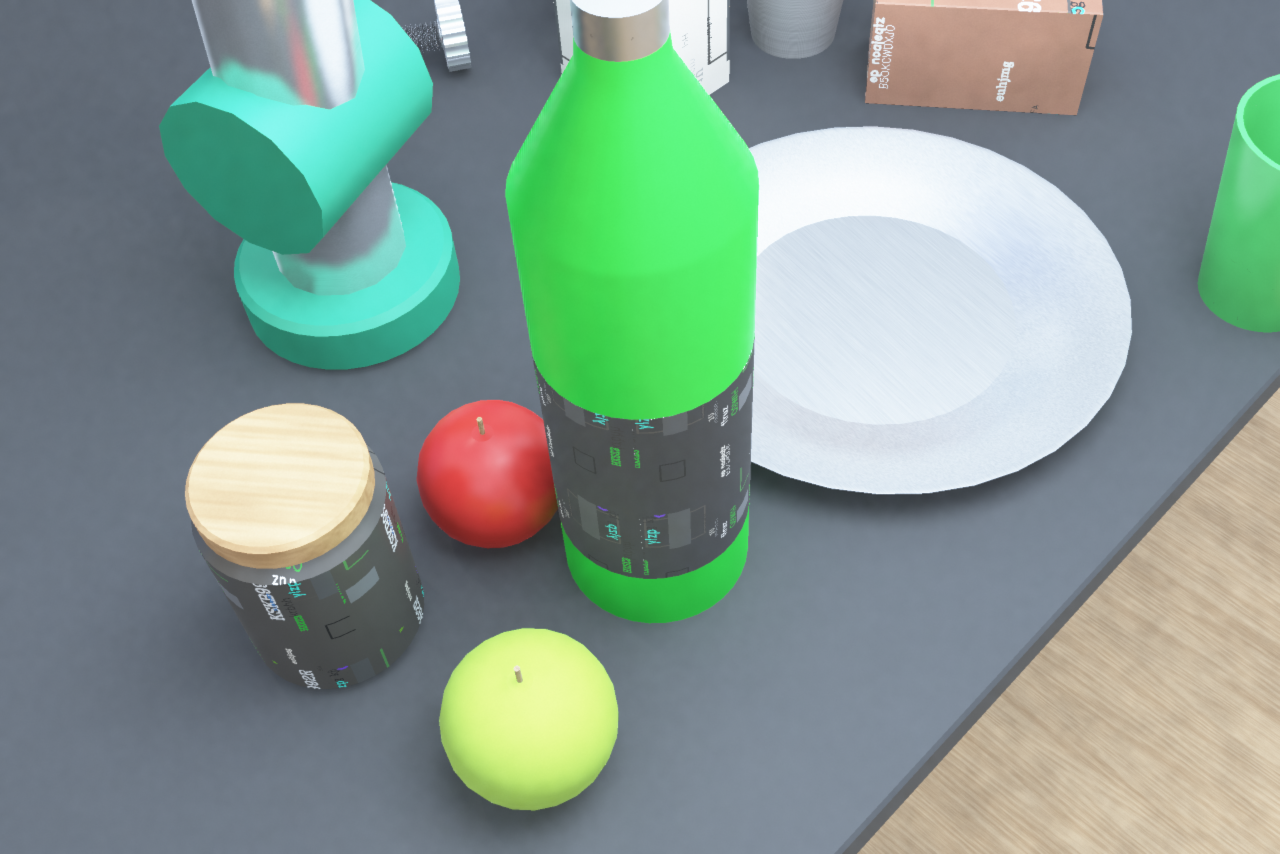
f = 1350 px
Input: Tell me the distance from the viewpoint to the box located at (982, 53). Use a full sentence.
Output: From the viewpoint of this photo, the box located at (982, 53) is 0.799 metres away.
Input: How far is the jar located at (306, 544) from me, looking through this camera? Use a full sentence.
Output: From the lens, the jar located at (306, 544) is about 0.525 metres away.
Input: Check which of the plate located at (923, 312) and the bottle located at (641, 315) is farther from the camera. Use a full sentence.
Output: Ranking the plate located at (923, 312) and the bottle located at (641, 315) by depth, the farther comes out as the plate.
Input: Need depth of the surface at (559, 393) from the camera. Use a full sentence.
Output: As far as I can tell, the surface at (559, 393) is 0.512 metres from the camera.
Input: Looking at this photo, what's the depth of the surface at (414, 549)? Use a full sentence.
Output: The surface at (414, 549) appears at a camera distance of 0.658 metres.
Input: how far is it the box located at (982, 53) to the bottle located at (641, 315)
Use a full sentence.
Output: The actual distance between the box located at (982, 53) and the bottle located at (641, 315) is close to 0.437 metres.
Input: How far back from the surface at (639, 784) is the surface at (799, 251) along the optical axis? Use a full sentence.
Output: Taking the surface at (639, 784) as the reference, the surface at (799, 251) is farther away by 0.181 metres.
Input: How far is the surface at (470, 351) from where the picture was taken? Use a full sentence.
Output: The z-distance from the camera to the surface at (470, 351) is 0.733 metres.
